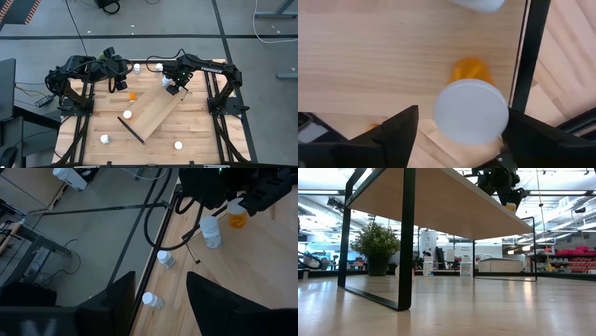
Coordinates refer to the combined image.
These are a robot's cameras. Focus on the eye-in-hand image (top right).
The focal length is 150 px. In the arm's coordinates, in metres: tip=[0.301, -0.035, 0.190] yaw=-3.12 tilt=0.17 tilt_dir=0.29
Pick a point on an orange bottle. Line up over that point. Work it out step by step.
Orange bottle: pixel (471, 109)
Where the gripper would land: (460, 110)
Error right in the picture ≈ 0.007 m
Error up in the picture ≈ 0.013 m
Picture right, in the arm's axes = (cos(yaw), sin(yaw)) = (cos(-3.12), sin(-3.12)) = (-1.000, -0.022)
Picture up, in the arm's axes = (-sin(yaw), cos(yaw)) = (0.022, -1.000)
Move = error right × picture right + error up × picture up = 0.007 × (-1.000, -0.022) + 0.013 × (0.022, -1.000) = (-0.007, -0.013) m
Goal = tip + move = (0.301, -0.035) + (-0.007, -0.013) = (0.294, -0.048) m
Length of the move = √((-0.007)² + (-0.013)²) = 0.015 m
Lined up to begin with (within 0.02 m)? 0.015 < 0.02, so yes
